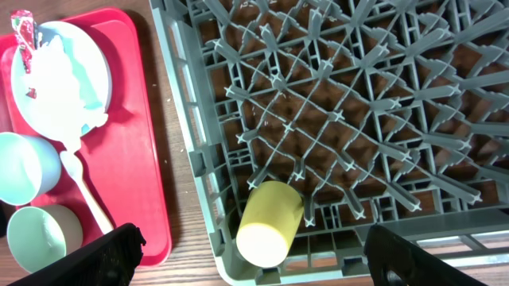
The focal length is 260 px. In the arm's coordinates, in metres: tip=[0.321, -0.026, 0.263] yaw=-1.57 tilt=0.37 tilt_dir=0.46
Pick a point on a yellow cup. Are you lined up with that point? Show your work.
Yellow cup: pixel (274, 207)
Spot straight below the gripper: (286, 149)
Error right in the picture ≈ -0.008 m
Error up in the picture ≈ -0.057 m
Picture right, in the arm's axes = (cos(yaw), sin(yaw)) = (cos(-1.57), sin(-1.57)) = (0.001, -1.000)
Picture up, in the arm's axes = (-sin(yaw), cos(yaw)) = (1.000, 0.001)
Move = error right · picture right + error up · picture up = -0.008 · (0.001, -1.000) + (-0.057) · (1.000, 0.001) = (-0.057, 0.008) m
Goal = tip + move = (0.321, -0.026) + (-0.057, 0.008) = (0.264, -0.018) m
Distance to move = √((-0.057)² + 0.008²) = 0.058 m
Lined up (within 0.02 m)? 0.058 ≥ 0.02, so no
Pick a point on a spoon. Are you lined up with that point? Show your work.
Spoon: pixel (71, 162)
Spot straight below the gripper: (286, 149)
Error right in the picture ≈ -0.355 m
Error up in the picture ≈ -0.031 m
Picture right, in the arm's axes = (cos(yaw), sin(yaw)) = (cos(-1.57), sin(-1.57)) = (0.001, -1.000)
Picture up, in the arm's axes = (-sin(yaw), cos(yaw)) = (1.000, 0.001)
Move = error right · picture right + error up · picture up = -0.355 · (0.001, -1.000) + (-0.031) · (1.000, 0.001) = (-0.031, 0.355) m
Goal = tip + move = (0.321, -0.026) + (-0.031, 0.355) = (0.290, 0.329) m
Distance to move = √((-0.031)² + 0.355²) = 0.356 m
Lined up (within 0.02 m)? 0.356 ≥ 0.02, so no
